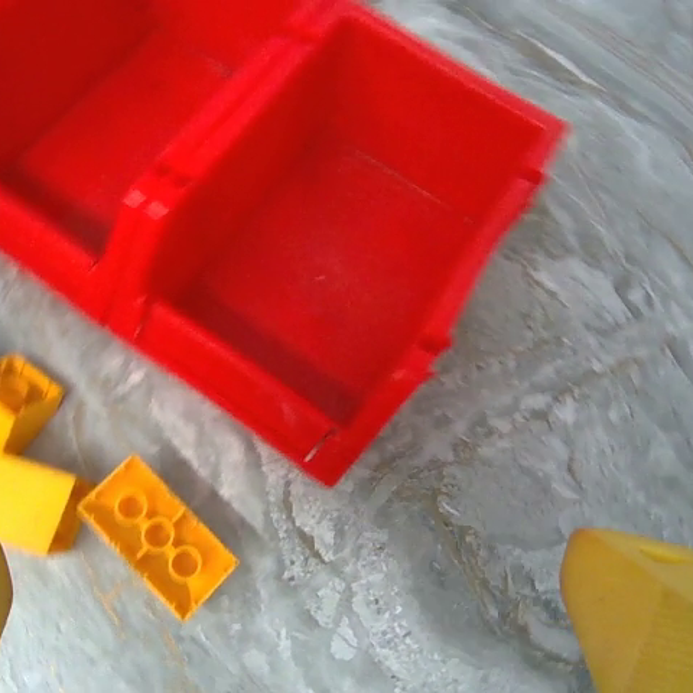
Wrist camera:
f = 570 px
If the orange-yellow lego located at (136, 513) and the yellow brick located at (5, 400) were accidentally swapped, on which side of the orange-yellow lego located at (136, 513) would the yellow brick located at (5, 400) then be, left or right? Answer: Right
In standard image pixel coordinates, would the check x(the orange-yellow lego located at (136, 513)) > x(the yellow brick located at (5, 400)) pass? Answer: Yes
